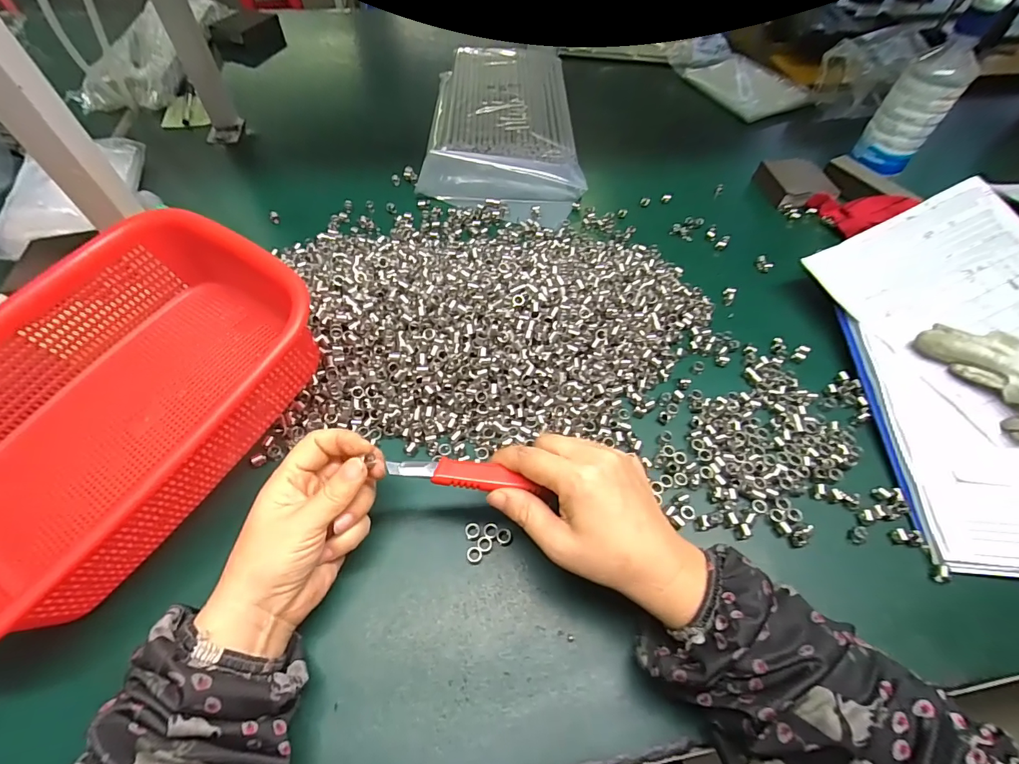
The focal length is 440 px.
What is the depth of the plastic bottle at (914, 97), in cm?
52.7
